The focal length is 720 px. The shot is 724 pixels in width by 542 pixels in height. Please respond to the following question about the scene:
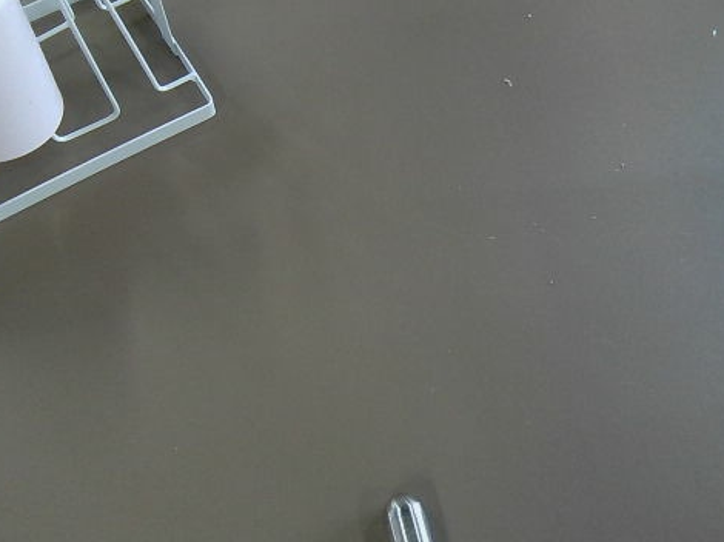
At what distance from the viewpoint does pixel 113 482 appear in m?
0.411

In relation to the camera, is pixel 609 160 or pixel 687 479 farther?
pixel 609 160

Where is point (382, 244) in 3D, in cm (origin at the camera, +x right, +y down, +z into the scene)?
(1.4, -1.8, 47.1)

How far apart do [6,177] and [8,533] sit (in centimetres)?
21.7

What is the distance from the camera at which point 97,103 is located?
49.3 cm

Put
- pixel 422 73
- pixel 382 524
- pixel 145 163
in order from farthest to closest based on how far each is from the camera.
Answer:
pixel 422 73 > pixel 145 163 > pixel 382 524

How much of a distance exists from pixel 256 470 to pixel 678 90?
404mm

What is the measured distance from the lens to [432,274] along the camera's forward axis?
466 millimetres

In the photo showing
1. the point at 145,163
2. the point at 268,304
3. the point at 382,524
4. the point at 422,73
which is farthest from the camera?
the point at 422,73

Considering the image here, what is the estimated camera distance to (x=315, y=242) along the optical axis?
1.538 ft

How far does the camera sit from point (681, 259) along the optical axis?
0.480m

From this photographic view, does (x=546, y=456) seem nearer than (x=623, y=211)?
Yes

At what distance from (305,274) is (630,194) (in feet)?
0.765

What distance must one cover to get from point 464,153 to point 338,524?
0.850 ft

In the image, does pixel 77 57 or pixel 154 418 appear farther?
pixel 77 57

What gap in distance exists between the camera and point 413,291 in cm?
46.1

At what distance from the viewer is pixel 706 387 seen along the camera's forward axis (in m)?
0.449

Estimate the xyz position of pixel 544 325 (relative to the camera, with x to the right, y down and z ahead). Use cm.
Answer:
(11.8, 3.5, 45.8)

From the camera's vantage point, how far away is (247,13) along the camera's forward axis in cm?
52.7

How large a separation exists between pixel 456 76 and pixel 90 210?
26.7cm

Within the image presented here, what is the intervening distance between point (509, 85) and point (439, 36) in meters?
0.063

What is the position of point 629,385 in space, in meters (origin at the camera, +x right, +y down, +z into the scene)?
(0.170, 0.073, 0.447)

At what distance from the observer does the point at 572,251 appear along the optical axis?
0.477 meters
